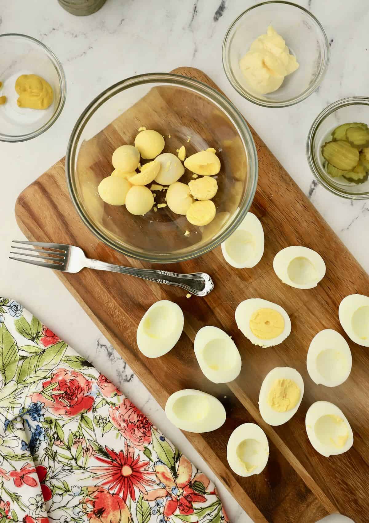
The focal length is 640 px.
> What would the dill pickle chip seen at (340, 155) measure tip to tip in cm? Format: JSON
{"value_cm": 3.5}
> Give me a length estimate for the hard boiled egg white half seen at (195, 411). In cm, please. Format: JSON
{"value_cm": 5.7}
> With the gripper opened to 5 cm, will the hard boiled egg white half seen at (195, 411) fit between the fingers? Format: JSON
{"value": true}
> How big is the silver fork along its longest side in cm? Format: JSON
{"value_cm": 19.1}
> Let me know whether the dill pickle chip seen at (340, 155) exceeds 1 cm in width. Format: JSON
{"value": true}
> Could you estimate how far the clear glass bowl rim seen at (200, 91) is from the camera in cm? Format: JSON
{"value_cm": 56.2}
